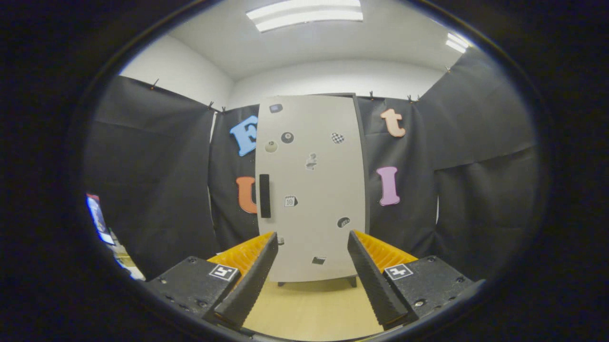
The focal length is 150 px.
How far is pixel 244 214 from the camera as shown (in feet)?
3.429

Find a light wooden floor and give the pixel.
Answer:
(309, 308)

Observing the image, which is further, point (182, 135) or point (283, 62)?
point (283, 62)

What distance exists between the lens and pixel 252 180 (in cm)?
107.4

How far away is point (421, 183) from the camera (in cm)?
86.7

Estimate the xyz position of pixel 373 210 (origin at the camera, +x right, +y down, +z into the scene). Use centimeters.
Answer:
(43.3, 29.0, 93.3)

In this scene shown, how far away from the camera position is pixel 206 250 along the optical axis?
33.38 inches

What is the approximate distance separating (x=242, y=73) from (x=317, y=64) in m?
1.047

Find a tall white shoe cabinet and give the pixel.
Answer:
(311, 190)

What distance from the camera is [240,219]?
1041 mm

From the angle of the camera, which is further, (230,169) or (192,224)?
(230,169)

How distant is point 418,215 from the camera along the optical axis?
84.7 centimetres

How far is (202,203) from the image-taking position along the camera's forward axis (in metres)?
0.965

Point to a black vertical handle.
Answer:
(264, 195)

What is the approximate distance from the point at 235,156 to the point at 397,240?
4.826ft

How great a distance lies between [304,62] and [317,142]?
188.1 centimetres

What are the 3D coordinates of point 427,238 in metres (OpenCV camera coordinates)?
(0.902, 0.578, 0.789)

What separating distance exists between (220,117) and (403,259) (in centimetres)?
158.2

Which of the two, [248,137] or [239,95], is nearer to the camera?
[248,137]

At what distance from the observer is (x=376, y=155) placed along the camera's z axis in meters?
0.967
